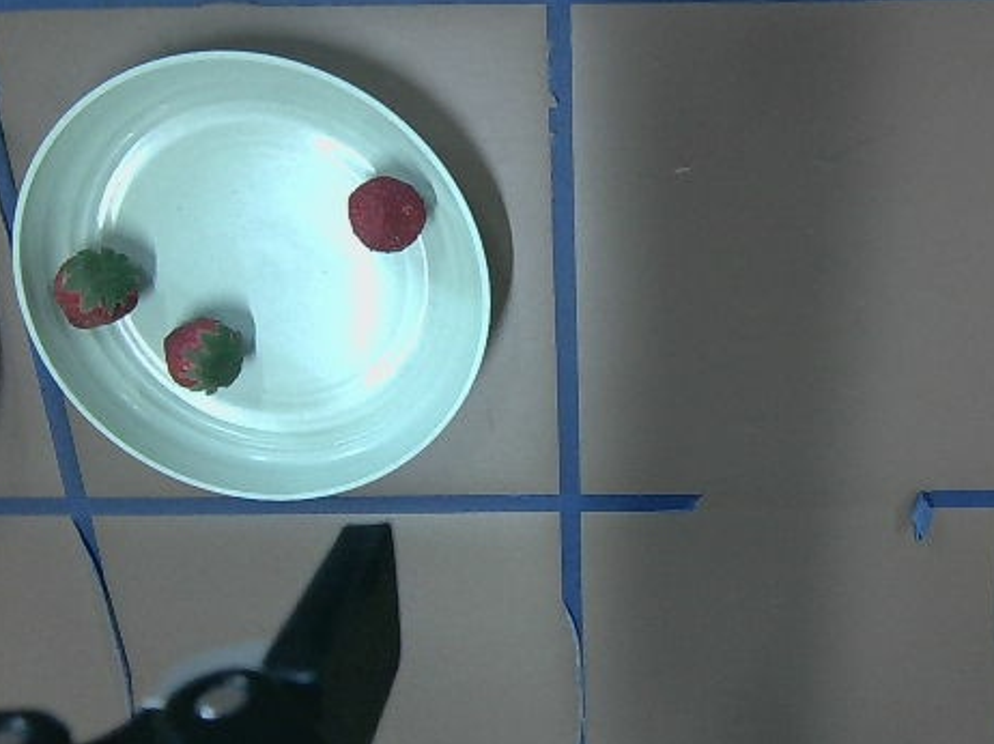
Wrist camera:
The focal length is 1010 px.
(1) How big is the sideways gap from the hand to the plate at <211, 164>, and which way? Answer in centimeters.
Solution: 18.9 centimetres to the left
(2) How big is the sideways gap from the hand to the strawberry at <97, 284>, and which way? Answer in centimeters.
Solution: 23.2 centimetres to the left
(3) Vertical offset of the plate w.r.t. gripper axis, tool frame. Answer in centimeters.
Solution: 4.1 centimetres up
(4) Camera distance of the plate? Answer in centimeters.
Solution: Approximately 41.8 centimetres
